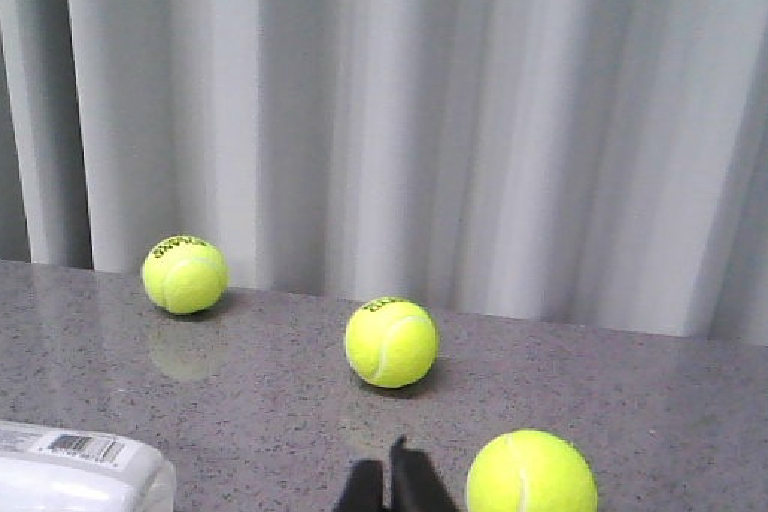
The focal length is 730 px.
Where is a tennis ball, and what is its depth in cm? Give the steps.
Location: (530, 482)
Edges: (466, 495), (597, 495)
Apparent span = 597 - 466 = 131 px
Actual span ≈ 6.6 cm
Depth = focal length * actual span / apparent span = 730 * 6.6 / 131 = 36.8 cm
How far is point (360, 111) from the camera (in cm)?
63.1
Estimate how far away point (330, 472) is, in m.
0.440
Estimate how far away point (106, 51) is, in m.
0.621
